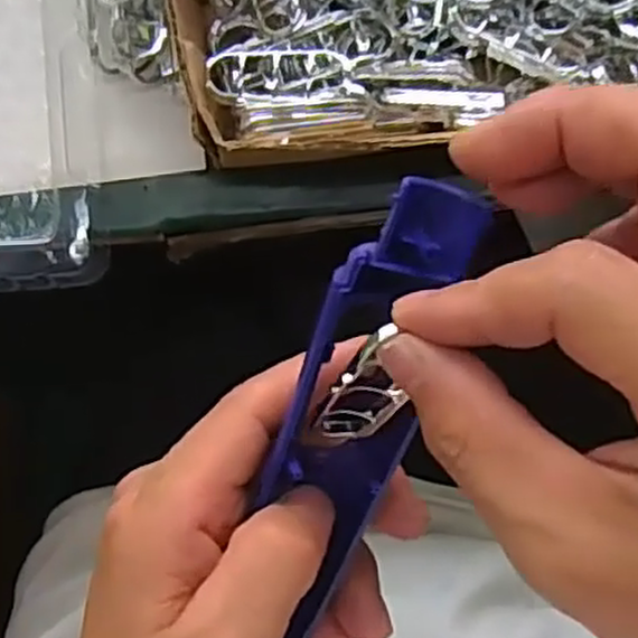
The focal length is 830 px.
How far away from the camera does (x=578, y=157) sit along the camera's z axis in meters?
0.202

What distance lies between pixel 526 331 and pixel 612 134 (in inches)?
1.85

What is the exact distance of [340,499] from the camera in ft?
0.880

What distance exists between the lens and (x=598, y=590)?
0.188 metres

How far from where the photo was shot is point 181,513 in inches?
9.06

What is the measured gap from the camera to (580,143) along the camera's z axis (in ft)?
0.656

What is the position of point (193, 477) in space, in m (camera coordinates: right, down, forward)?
(-0.037, 0.046, 0.234)

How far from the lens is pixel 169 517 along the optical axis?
9.03 inches

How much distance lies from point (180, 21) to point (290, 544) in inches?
7.40

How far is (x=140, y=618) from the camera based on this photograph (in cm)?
22.5

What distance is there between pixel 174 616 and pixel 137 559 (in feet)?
0.061

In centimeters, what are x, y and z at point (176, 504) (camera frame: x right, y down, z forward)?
(-4.1, 5.3, 23.1)

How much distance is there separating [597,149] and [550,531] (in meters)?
0.085

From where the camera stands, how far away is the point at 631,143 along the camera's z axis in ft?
0.634

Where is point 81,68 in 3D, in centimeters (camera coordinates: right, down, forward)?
(-9.5, -9.9, 31.8)

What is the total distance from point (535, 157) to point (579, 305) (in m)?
0.043

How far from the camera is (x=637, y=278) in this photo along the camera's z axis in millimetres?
182

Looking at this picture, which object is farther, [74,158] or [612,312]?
[74,158]

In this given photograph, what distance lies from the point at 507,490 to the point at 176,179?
19.8 cm
